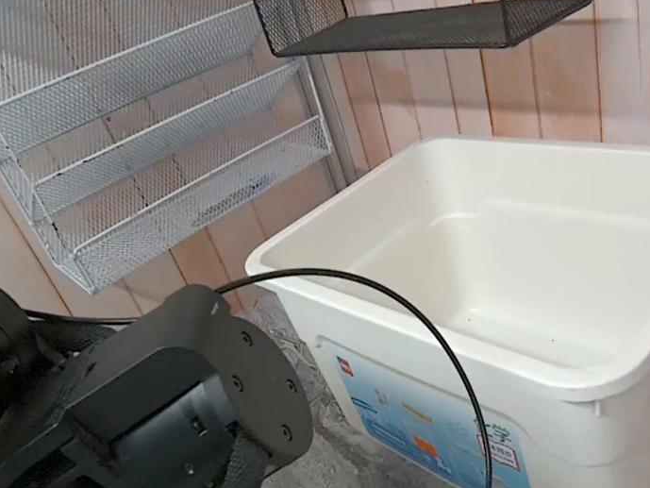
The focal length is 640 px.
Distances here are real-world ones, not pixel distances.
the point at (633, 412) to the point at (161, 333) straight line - 228 millimetres
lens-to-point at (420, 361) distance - 375 millimetres
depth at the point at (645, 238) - 453 millimetres
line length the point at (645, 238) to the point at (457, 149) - 191 millimetres
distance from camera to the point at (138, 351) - 222 millimetres
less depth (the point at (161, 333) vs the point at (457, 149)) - The point at (161, 333)
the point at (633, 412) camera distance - 294 millimetres
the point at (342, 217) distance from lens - 554 millimetres
